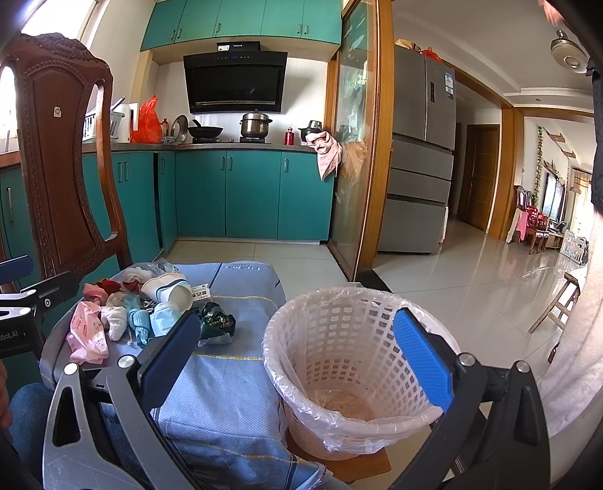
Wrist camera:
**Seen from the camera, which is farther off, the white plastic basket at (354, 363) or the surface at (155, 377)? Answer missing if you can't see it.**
The white plastic basket at (354, 363)

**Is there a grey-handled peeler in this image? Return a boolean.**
False

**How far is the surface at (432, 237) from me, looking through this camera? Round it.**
6 feet

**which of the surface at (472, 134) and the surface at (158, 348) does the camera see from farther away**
The surface at (472, 134)

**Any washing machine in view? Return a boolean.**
False

